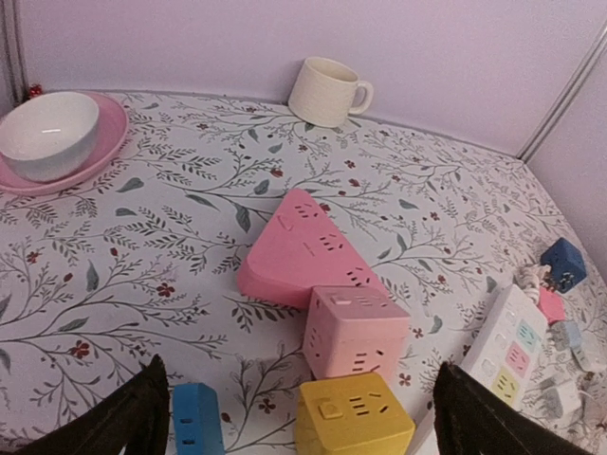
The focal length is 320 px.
So how far away from us is the pink wedge socket near (303,246) in this picture? (Unit: cm) Reply in plain English.
The pink wedge socket near (303,246) lies at roughly 28.0 cm from the camera.
Say the depth of the white bowl near (47,133). (Unit: cm) Reply in plain English.
The depth at the white bowl near (47,133) is 27.8 cm.
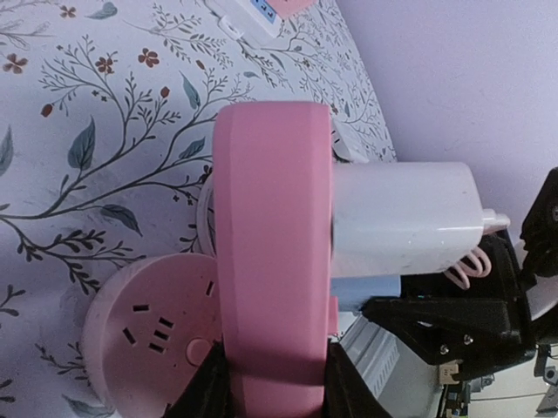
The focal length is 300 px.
So how far away from us is the spot at (451,40) in this picture? (Unit: cm) Reply in plain English.
The spot at (451,40) lies at roughly 51.5 cm from the camera.
Say the depth of the round pink socket near (149,331). (Unit: cm) Reply in plain English.
The depth at the round pink socket near (149,331) is 11.0 cm.
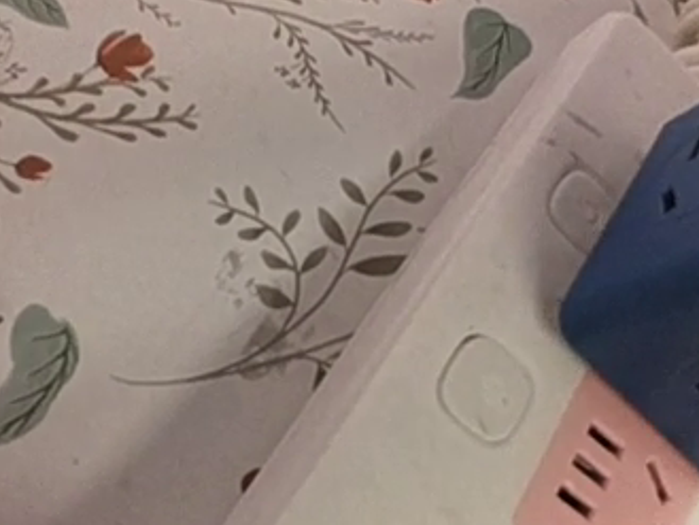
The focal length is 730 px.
So how far away from us is the spot at (171,375) in this picture? (Unit: cm) Reply in plain English.
The spot at (171,375) lies at roughly 12.4 cm from the camera.
Say the depth of the power strip near (400,464). (Unit: cm) Reply in plain English.
The depth at the power strip near (400,464) is 10.1 cm.
